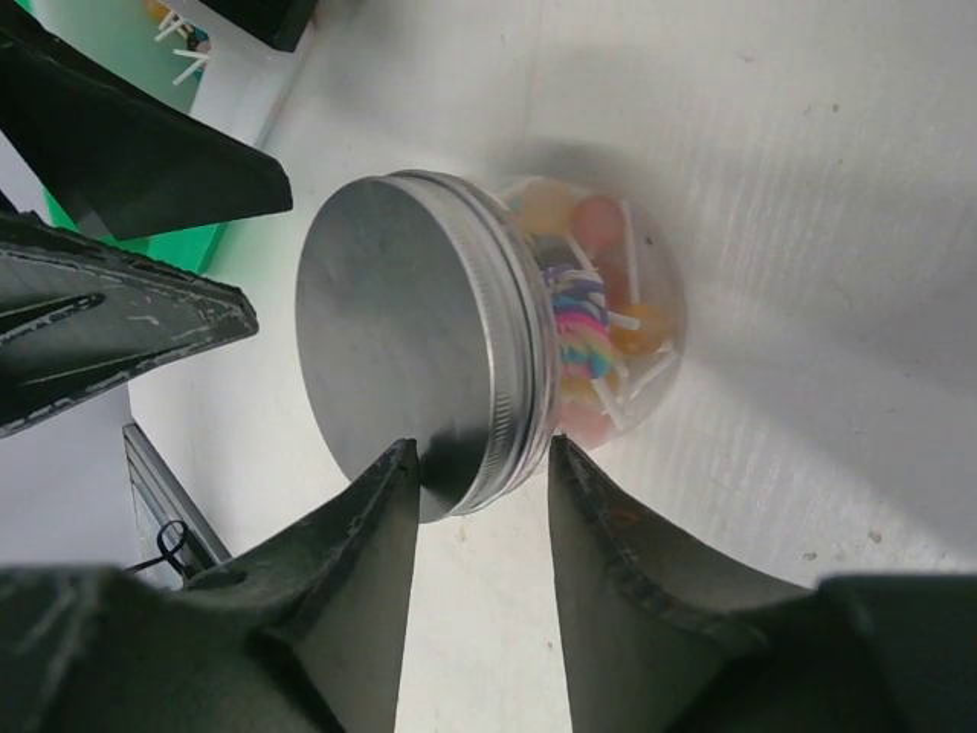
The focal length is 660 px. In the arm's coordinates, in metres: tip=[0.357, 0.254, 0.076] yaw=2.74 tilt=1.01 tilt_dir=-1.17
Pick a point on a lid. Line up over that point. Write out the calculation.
Lid: pixel (419, 313)
Spot straight below the gripper: (589, 417)
Error right in the image: about -0.007 m
Error up in the image: about 0.032 m
Image right, in the arm's axes = (cos(yaw), sin(yaw)) = (cos(2.74), sin(2.74)) = (-0.920, 0.391)
Image up, in the arm's axes = (-sin(yaw), cos(yaw)) = (-0.391, -0.920)
Move = error right * image right + error up * image up = -0.007 * (-0.920, 0.391) + 0.032 * (-0.391, -0.920) = (-0.006, -0.032) m
Goal = tip + move = (0.357, 0.254) + (-0.006, -0.032) = (0.351, 0.222) m
Length of the move = sqrt((-0.006)^2 + (-0.032)^2) = 0.033 m
Already lined up (within 0.02 m)? 0.033 >= 0.02, so no
